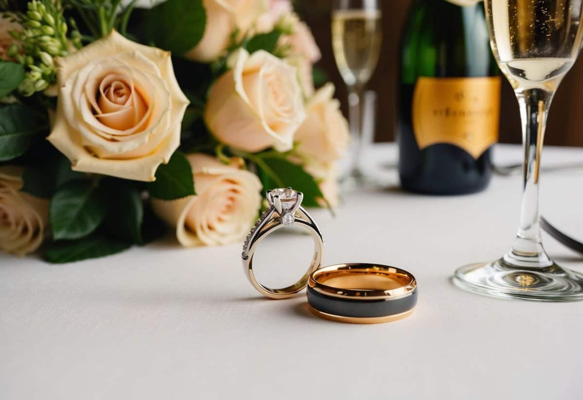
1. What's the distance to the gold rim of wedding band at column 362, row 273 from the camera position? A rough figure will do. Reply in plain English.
That's 22cm.
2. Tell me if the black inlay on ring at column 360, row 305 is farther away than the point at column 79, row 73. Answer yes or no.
no
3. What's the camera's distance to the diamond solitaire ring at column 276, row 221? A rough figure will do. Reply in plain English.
That's 22cm.
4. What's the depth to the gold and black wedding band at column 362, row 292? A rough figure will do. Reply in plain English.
Approximately 21cm.
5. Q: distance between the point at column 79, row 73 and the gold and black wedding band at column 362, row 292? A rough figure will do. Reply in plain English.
~10cm
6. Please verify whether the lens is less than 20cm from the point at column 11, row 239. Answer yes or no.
no
